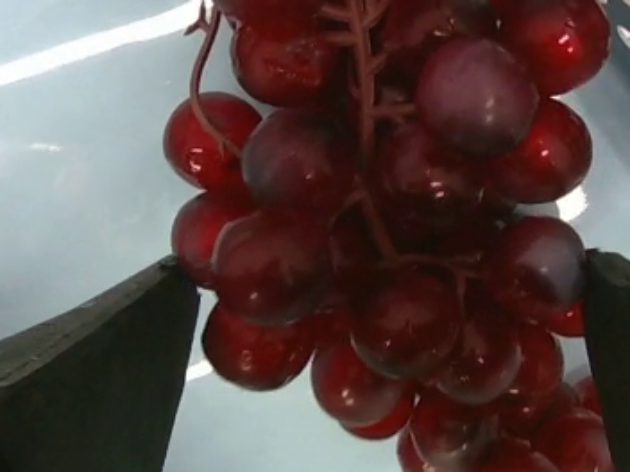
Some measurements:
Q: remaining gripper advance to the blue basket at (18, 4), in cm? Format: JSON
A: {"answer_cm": 5.2}
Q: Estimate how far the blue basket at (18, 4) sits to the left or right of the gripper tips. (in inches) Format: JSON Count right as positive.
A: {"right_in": -3.4}
